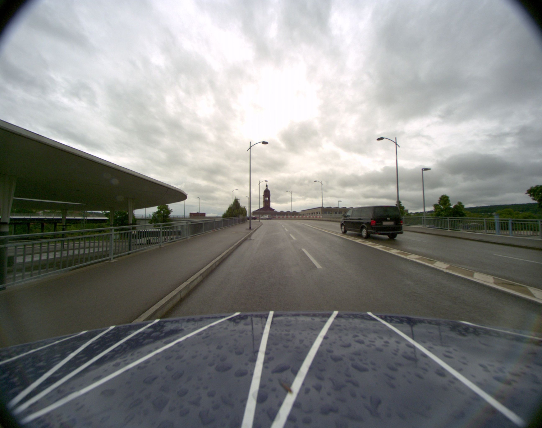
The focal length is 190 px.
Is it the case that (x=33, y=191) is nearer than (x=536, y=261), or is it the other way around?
(x=536, y=261)

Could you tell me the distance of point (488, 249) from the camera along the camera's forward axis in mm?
8718

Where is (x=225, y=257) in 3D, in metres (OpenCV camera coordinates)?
(-1.71, 1.50, 6.92)

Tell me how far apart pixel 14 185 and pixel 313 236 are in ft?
59.2

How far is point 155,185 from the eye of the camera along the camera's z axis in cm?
1625

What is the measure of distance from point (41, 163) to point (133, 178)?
4.60 metres

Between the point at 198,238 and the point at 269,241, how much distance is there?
4.24 meters

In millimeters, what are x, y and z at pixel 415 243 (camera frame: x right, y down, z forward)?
(7500, 1463, 9980)

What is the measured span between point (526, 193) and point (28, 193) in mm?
35505

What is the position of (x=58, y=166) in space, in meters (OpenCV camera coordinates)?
(-11.15, -2.60, 9.94)

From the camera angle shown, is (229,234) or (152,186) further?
(152,186)

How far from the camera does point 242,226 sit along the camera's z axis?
22036 mm

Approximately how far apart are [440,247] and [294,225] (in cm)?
1697

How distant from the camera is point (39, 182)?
12.1m

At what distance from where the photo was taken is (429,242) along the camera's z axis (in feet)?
34.1

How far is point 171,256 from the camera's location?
690 centimetres

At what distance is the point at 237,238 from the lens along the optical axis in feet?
39.8

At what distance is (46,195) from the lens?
17.1 m

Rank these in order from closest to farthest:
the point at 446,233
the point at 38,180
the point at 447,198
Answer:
1. the point at 38,180
2. the point at 446,233
3. the point at 447,198

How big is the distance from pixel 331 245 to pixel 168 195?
17749 millimetres

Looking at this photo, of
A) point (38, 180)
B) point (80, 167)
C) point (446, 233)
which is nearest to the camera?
point (80, 167)

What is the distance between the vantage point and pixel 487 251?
26.9 ft
